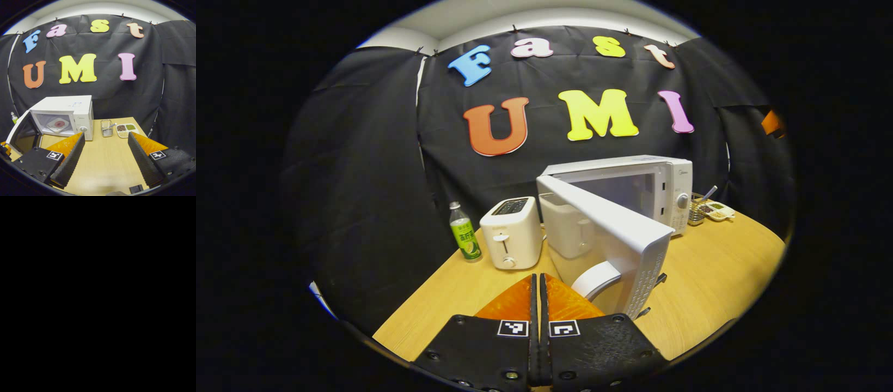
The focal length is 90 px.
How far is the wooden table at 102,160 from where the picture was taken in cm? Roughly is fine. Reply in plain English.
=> The wooden table at 102,160 appears at a camera distance of 35 centimetres.
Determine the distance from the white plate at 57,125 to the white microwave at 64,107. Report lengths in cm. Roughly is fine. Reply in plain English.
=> The segment joining the white plate at 57,125 and the white microwave at 64,107 has a length of 22 centimetres.
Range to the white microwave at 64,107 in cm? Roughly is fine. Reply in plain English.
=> The white microwave at 64,107 sits 50 centimetres from the camera.
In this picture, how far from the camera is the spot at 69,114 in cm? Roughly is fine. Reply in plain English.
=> The z-distance from the camera to the spot at 69,114 is 46 centimetres.
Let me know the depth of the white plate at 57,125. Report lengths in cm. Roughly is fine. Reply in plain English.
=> The camera's distance to the white plate at 57,125 comes out to 59 centimetres.
